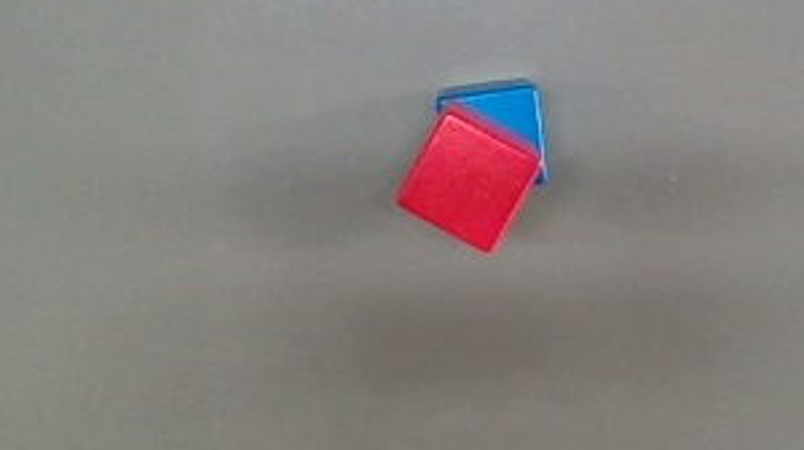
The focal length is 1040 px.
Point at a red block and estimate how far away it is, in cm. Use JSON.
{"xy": [475, 172], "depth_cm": 46.4}
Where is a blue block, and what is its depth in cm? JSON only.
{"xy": [510, 105], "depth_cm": 50.6}
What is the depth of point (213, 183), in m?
0.559
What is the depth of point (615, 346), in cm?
57.2
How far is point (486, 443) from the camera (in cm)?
57.9
